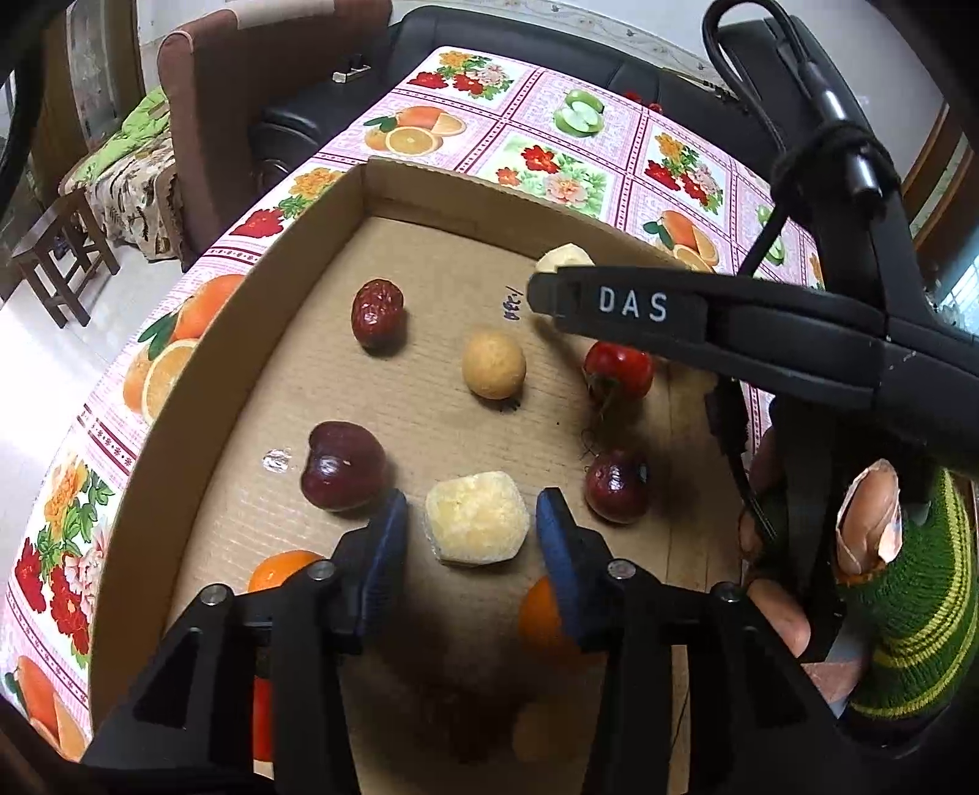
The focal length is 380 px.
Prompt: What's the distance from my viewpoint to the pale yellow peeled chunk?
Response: Approximately 10.5 centimetres.

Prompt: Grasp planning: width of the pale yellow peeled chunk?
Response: Approximately 3.1 centimetres.

